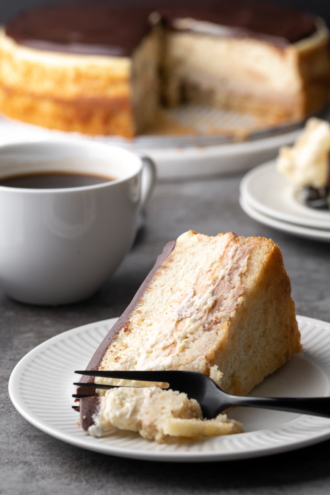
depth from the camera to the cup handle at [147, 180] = 81.8 cm
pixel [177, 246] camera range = 63.7 cm
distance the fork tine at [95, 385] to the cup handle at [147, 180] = 30.0 cm
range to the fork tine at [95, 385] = 54.4 cm
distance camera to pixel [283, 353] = 60.5 cm
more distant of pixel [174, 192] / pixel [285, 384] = pixel [174, 192]
